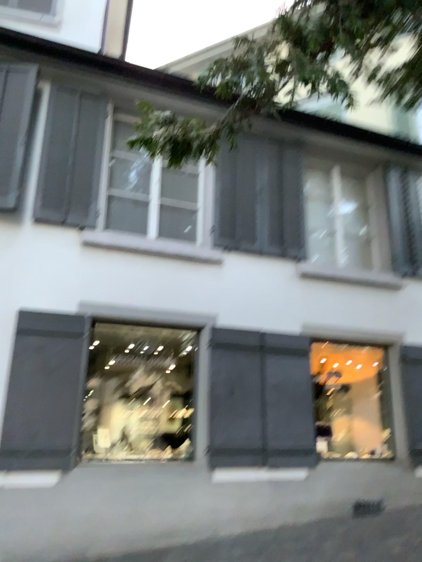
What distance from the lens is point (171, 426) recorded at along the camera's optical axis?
4.72 m

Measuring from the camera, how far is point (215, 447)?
4750 millimetres

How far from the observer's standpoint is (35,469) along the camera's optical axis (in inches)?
162

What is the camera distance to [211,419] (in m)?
4.77

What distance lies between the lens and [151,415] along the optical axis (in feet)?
15.3

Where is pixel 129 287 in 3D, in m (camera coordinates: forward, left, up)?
(4.89, 0.84, -0.13)

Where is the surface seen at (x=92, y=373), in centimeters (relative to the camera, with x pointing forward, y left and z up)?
(455, 114, -95)

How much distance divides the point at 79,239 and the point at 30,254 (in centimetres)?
50

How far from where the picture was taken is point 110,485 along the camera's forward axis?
4.38m

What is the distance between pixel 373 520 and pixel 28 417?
327 cm

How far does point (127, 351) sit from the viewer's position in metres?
4.78

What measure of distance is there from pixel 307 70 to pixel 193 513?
458 cm

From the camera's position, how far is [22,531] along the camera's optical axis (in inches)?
156

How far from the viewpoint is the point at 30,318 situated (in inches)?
175

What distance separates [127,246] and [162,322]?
2.93 ft

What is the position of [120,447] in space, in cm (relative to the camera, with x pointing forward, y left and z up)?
(448, 85, -165)
